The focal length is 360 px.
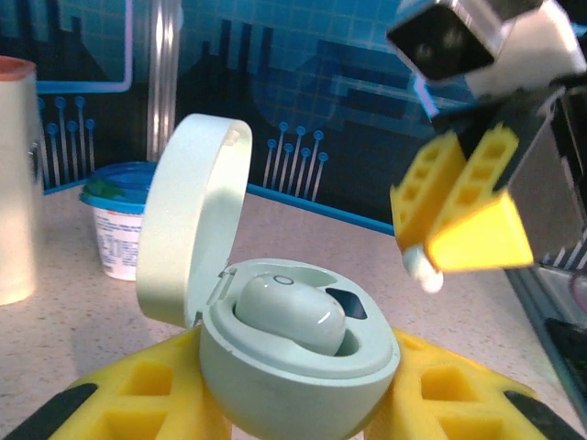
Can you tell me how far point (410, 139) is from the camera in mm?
650

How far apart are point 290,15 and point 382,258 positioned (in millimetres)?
460

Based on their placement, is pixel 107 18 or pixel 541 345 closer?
pixel 541 345

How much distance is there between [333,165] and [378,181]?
9.3 centimetres

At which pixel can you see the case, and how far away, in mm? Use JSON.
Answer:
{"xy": [298, 362], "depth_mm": 55}

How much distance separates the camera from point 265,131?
727mm

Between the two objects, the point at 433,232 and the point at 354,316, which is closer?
the point at 354,316

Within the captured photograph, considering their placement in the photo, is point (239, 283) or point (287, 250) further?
point (287, 250)

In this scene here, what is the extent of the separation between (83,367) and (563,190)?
0.335 m

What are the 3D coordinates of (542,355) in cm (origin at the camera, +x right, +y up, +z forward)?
(28.4, -15.5, 40.3)

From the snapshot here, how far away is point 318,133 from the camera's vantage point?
2.283 ft

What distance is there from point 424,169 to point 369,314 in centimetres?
12.4

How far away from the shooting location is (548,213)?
14.2 centimetres

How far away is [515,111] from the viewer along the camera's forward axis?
15.3 centimetres

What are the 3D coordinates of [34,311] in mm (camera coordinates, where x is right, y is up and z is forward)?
(-237, -84, 324)

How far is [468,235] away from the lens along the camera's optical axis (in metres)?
0.141

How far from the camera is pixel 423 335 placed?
39.6cm

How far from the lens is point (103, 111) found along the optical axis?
25.24 inches
